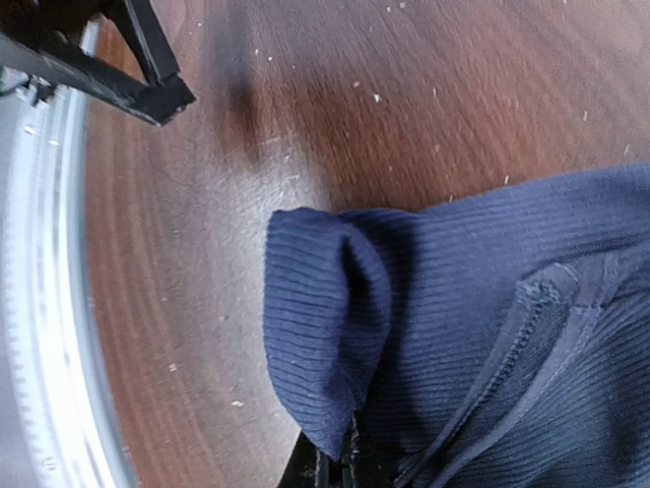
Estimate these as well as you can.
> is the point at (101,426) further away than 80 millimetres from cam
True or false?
True
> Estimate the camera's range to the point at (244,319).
About 114 millimetres
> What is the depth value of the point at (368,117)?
About 108 millimetres
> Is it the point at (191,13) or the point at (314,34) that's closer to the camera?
The point at (314,34)
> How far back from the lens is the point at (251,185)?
About 121 millimetres
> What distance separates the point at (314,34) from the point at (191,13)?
About 96 millimetres
